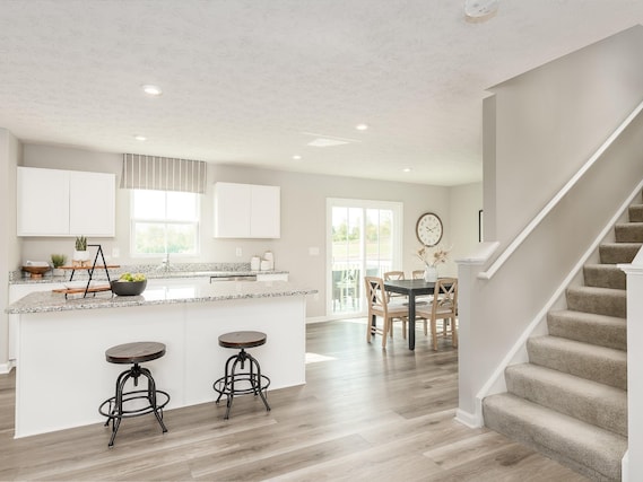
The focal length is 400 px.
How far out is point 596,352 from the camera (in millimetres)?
2704

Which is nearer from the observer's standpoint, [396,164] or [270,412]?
[270,412]

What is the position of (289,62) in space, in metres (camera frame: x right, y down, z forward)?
(-0.21, -1.16, 2.62)

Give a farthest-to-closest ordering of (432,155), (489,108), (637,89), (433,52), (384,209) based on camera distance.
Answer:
(384,209), (432,155), (637,89), (489,108), (433,52)

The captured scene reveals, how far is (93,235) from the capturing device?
4.95m

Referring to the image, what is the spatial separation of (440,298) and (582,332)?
231 centimetres

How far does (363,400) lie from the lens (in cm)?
336

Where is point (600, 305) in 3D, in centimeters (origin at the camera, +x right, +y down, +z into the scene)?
(213, 49, 305)

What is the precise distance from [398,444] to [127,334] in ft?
6.99

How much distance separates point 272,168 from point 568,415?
16.2 feet

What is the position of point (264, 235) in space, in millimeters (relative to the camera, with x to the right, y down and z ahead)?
(-839, -85, 5993)

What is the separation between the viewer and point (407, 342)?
17.3 feet

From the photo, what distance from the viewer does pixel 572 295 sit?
10.7 ft

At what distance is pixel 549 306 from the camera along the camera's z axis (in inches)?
128

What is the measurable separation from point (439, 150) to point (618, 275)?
2537mm

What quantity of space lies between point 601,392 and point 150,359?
288cm

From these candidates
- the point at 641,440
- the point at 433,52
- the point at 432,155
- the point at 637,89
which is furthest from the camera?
the point at 432,155

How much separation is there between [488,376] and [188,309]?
7.87 feet

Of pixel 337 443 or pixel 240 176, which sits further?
pixel 240 176

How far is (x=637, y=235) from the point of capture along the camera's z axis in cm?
346

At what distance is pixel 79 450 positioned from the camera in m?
2.57

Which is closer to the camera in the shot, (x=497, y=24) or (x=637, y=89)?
(x=497, y=24)

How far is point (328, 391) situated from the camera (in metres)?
3.56
